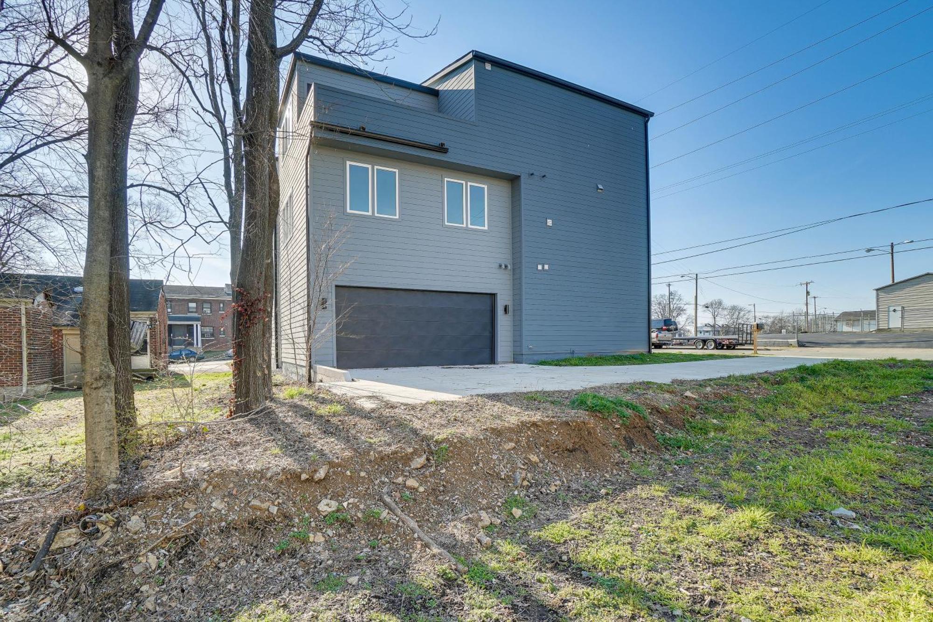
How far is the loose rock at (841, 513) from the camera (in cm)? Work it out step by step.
Endpoints: (830, 511), (856, 516)
Actual span ≈ 19.2 cm
Span in pixels = √((856 - 830)² + (516 - 511)²) = 26 px
Focal length ≈ 420 px
Depth = focal length × actual span / span in pixels = 420 × 19.2 / 26 = 310.2 cm
